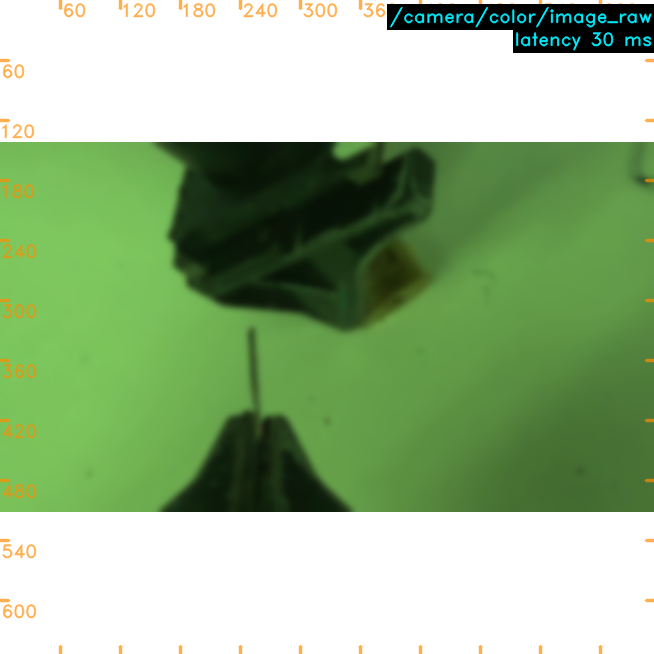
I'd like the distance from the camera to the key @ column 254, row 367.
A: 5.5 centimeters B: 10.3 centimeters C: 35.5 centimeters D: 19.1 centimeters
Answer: C
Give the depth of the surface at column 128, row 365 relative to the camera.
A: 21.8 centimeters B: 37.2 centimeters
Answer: B
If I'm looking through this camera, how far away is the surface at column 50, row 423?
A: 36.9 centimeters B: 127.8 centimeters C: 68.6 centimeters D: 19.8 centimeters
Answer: A
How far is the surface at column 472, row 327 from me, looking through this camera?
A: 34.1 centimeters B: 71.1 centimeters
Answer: A
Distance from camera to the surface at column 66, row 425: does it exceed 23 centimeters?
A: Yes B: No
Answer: A
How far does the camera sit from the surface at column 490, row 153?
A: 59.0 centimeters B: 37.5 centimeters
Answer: B
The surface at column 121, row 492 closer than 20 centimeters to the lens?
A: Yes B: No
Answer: B
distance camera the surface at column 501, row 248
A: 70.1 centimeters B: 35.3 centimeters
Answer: B
